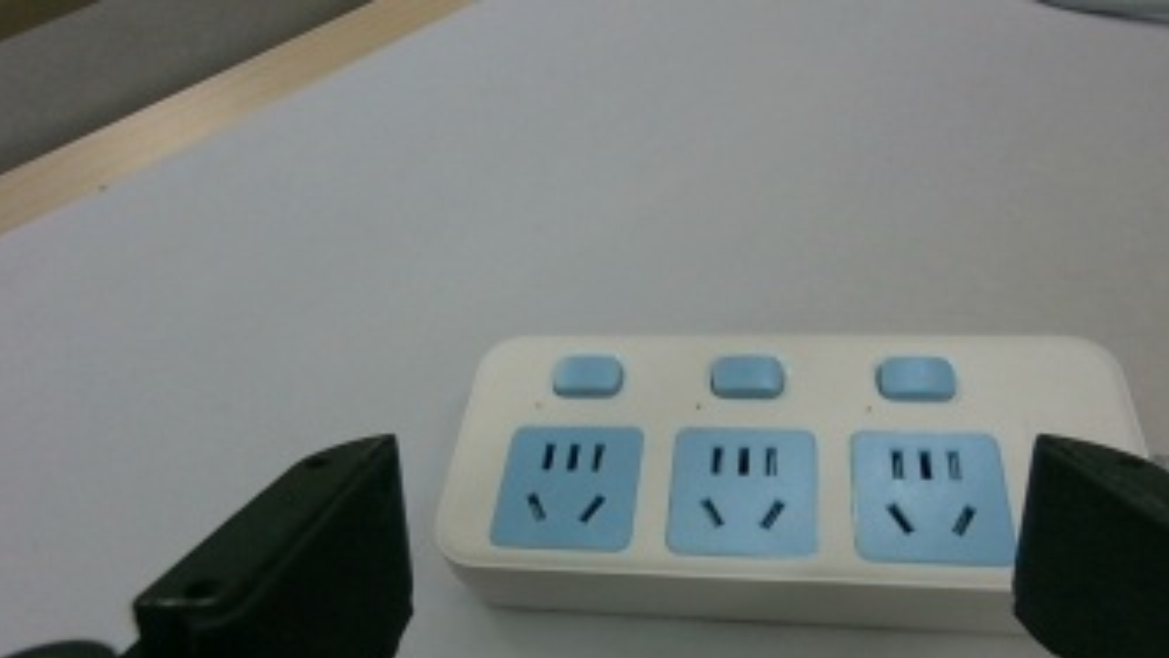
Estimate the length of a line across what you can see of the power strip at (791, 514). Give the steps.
Actual span ≈ 7.4 cm
Edges: (791, 337), (791, 621)
Span in pixels = 621 − 337 = 284 px
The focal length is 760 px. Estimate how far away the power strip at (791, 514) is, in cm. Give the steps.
Depth = focal length × actual span / span in pixels = 760 × 7.4 / 284 = 19.8 cm
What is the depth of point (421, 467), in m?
0.23
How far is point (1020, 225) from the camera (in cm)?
26.1
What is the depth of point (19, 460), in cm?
24.9
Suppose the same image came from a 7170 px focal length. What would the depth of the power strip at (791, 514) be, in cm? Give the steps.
Depth = focal length × actual span / span in pixels = 7170 × 7.4 / 284 = 186.8 cm
